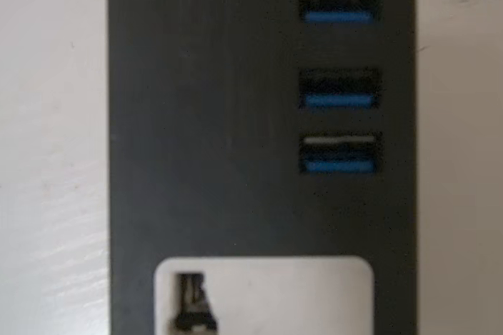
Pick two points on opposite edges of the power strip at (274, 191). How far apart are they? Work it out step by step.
True size ≈ 4.8 cm
Opposite edges: (110, 192), (415, 191)
Size in pixels = √((415 − 110)² + (192 − 191)²) = 305 px
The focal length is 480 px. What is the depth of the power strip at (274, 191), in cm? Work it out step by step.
Depth = focal length × true size ÷ size in pixels = 480 × 4.8 ÷ 305 = 7.6 cm
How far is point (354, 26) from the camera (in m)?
0.076
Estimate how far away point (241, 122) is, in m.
0.075
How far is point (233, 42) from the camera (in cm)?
7.6
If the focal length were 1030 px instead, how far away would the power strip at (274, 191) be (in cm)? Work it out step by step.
Depth = focal length × true size ÷ size in pixels = 1030 × 4.8 ÷ 305 = 16.2 cm
